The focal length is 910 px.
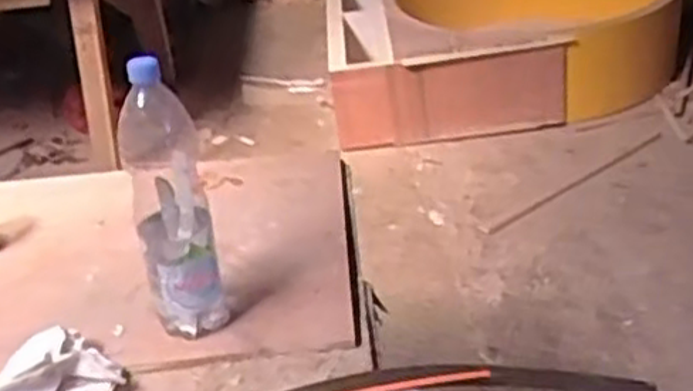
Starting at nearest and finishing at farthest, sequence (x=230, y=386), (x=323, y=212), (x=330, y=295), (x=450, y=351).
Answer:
(x=230, y=386) < (x=330, y=295) < (x=323, y=212) < (x=450, y=351)

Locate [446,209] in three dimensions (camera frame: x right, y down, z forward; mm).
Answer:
(326, 47, 2946)

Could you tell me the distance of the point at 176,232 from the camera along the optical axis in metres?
1.10

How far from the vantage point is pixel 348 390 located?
3.266 feet

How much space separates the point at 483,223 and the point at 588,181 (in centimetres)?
37.5

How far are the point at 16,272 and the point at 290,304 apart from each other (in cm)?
41.9

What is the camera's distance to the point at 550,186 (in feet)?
9.51

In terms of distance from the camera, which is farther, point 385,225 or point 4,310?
point 385,225

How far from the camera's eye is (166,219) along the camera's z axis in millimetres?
1087

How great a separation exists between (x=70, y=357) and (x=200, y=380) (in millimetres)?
147

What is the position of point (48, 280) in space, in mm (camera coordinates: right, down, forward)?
(-406, 117, 1254)

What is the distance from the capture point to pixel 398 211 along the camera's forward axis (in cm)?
298.6

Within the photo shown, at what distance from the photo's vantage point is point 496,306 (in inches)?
97.09

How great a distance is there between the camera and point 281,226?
130.9cm

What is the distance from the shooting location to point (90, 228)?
1346 millimetres

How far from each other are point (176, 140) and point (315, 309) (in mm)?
274

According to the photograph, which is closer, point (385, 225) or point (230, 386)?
point (230, 386)

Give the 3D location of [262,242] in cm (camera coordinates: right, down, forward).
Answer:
(-11.8, 6.6, 127.4)

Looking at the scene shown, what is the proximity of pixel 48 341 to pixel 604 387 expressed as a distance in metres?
0.67

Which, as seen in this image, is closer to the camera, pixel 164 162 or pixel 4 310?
pixel 164 162

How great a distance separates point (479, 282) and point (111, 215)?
149.6 cm

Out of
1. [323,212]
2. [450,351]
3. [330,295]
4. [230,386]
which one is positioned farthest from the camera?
[450,351]

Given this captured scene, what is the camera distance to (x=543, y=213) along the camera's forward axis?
9.140 ft
